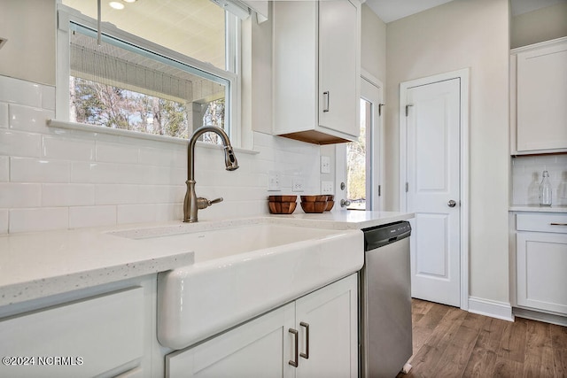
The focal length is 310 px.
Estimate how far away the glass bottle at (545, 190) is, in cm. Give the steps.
Opposite edges: (545, 170), (545, 205)
Actual span ≈ 31.4 cm
Apparent span = 205 - 170 = 35 px
Depth = focal length * actual span / apparent span = 310 * 31.4 / 35 = 278.1 cm
